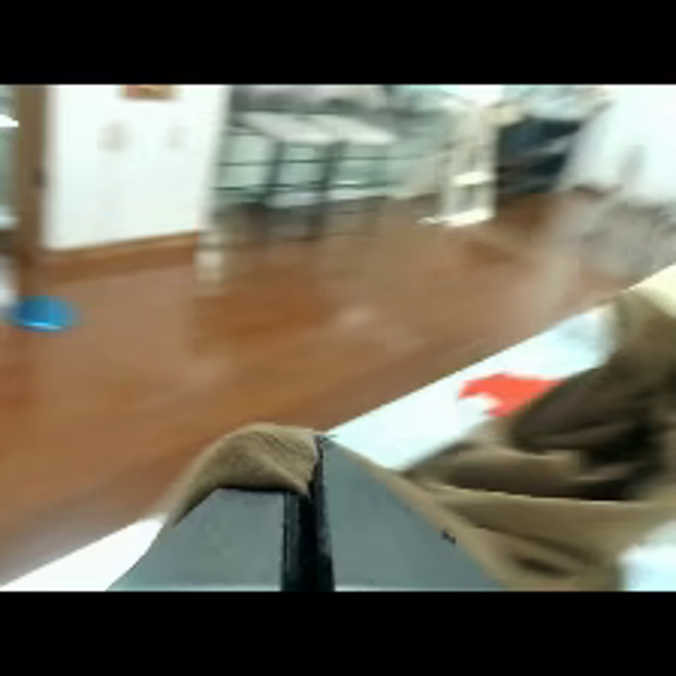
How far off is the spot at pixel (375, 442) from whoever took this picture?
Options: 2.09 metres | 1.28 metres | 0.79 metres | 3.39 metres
1.28 metres
